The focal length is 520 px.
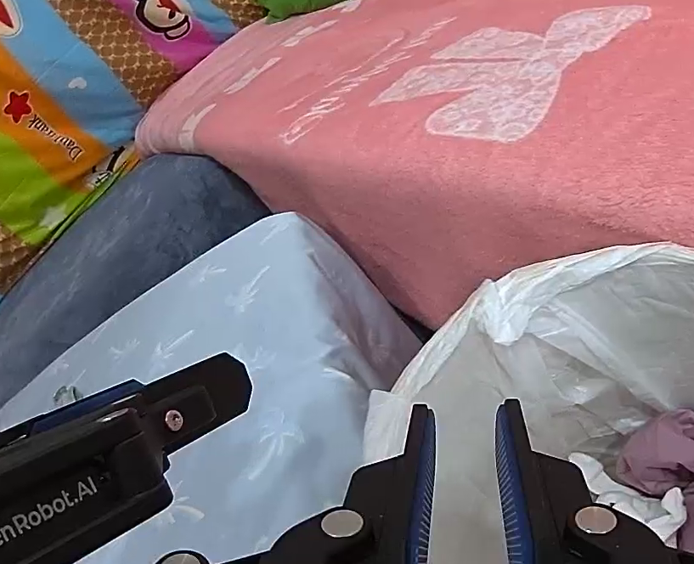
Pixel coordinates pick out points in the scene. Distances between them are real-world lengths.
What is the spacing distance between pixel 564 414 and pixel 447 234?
0.569 feet

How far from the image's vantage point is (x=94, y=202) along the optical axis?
109.5 centimetres

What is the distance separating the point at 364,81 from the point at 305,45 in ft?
1.100

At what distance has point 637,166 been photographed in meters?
0.281

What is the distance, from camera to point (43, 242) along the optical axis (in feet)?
3.370

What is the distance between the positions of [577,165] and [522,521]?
28.5 centimetres

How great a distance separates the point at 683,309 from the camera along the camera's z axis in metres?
0.268

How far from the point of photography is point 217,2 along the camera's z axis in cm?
112.7

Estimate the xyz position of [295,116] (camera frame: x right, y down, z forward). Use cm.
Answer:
(-6.6, -19.3, 60.0)

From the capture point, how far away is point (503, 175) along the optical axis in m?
0.345

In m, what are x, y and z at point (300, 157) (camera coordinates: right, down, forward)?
(-0.053, -0.132, 0.553)

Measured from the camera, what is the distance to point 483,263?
1.330 ft

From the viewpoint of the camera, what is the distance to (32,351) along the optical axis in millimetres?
725

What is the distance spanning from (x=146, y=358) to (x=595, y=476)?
41.3cm

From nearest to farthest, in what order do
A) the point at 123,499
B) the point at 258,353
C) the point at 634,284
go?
1. the point at 123,499
2. the point at 634,284
3. the point at 258,353

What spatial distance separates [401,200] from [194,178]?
0.515 meters

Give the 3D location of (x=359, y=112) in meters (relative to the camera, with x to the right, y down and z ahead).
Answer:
(0.008, -0.169, 0.511)

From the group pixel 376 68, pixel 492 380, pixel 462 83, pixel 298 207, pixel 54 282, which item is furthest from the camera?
pixel 54 282

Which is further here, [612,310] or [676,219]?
[612,310]

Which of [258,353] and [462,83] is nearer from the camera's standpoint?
[258,353]

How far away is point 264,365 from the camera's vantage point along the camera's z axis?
0.386 meters

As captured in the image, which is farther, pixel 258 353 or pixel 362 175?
pixel 362 175

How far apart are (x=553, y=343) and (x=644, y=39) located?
0.992 ft
